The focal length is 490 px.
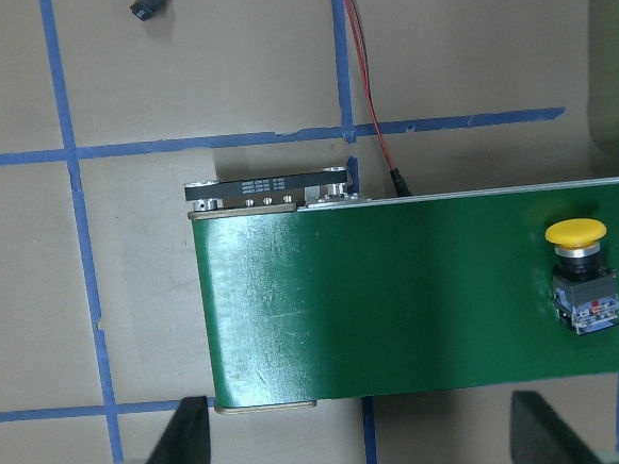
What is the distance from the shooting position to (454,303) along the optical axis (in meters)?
0.370

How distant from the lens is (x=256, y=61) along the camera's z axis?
41.0 cm

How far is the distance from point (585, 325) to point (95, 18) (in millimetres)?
450

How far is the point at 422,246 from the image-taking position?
36.3 cm

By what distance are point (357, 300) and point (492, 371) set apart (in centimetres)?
11.9

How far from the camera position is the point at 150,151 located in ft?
1.390

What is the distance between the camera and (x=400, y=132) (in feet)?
1.375

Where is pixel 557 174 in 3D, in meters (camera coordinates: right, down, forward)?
(0.215, -0.050, 0.424)

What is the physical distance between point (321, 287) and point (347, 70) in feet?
0.601

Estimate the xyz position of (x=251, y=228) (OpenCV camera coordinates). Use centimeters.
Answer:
(-4.2, -0.3, 36.2)

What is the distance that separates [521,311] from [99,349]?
0.365m

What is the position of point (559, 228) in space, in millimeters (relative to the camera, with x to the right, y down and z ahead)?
(181, -3, 354)

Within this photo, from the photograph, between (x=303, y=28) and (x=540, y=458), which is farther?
(x=303, y=28)

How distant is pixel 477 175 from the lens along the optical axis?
425 mm

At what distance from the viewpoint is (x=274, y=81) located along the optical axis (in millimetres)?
413

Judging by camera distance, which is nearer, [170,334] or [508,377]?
[508,377]

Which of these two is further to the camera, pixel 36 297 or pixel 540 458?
pixel 36 297

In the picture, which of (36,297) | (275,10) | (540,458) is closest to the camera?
(540,458)

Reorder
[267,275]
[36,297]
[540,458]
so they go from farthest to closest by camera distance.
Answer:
[36,297], [267,275], [540,458]

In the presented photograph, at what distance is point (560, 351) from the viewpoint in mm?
375

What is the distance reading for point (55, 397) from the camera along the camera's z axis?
463mm

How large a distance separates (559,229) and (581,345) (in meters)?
0.095

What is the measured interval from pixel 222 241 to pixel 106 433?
0.811ft
